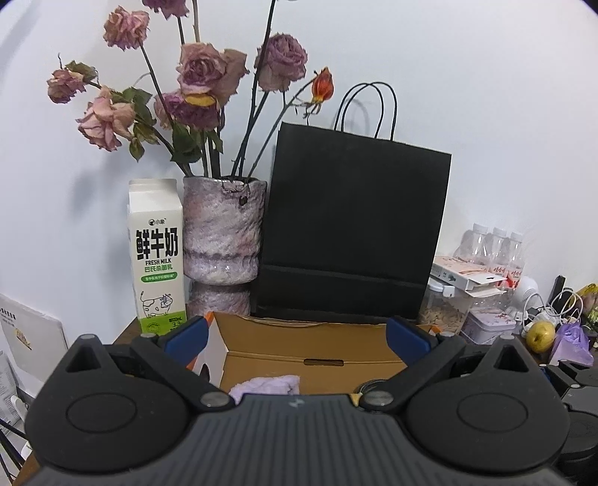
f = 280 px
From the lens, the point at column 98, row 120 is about 217 mm away.
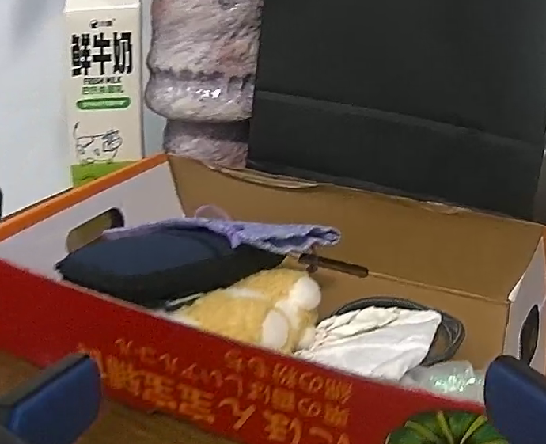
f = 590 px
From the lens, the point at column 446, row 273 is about 444 mm away.
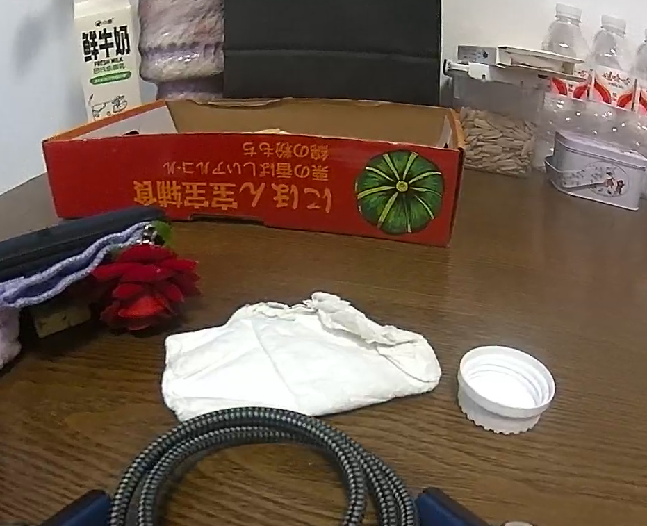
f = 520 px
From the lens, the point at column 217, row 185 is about 370 mm away.
